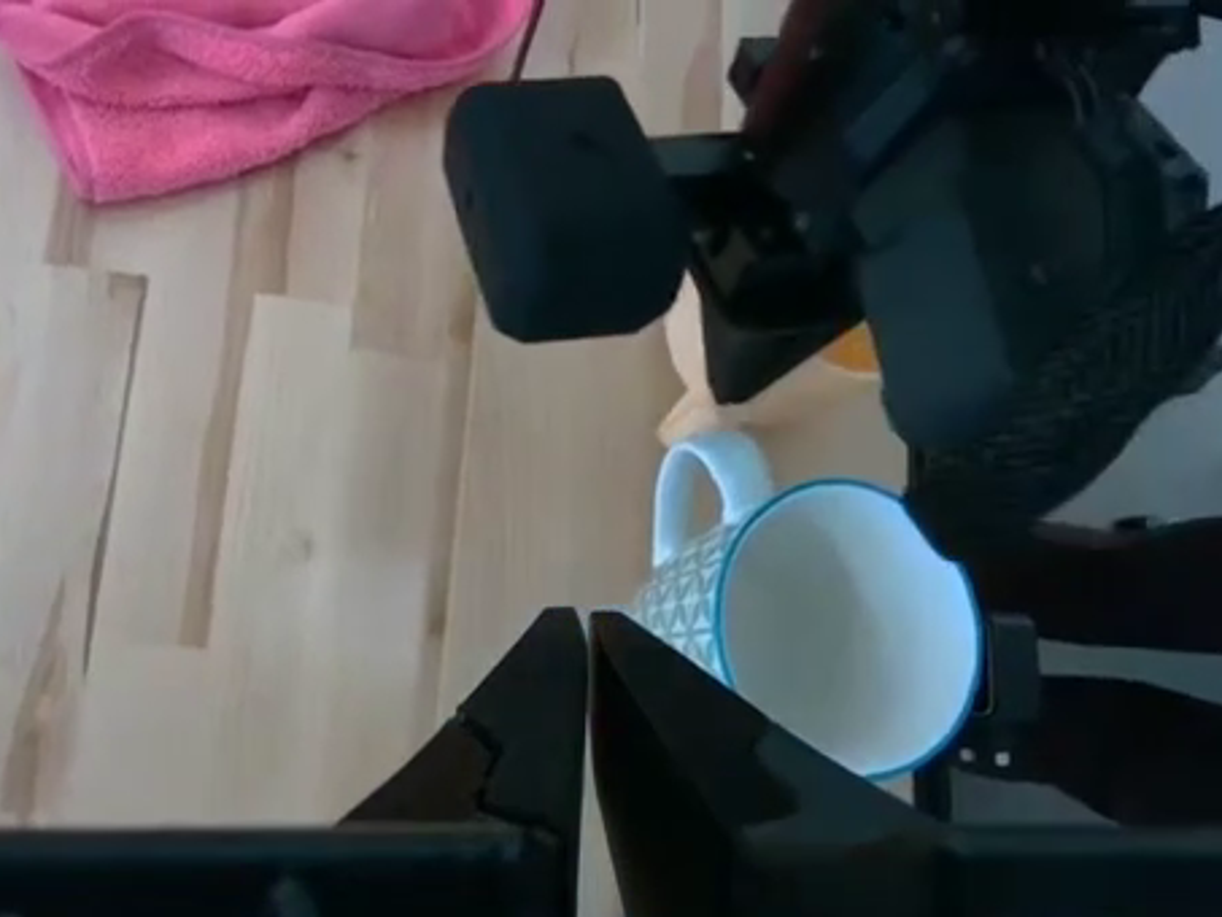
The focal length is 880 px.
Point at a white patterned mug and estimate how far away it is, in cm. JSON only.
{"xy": [807, 602], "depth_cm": 30.5}
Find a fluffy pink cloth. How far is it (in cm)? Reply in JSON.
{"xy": [190, 90], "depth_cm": 37.8}
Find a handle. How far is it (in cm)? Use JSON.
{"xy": [724, 454], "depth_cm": 26.2}
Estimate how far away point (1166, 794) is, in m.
0.888
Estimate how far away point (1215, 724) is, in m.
0.878
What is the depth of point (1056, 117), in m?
0.154
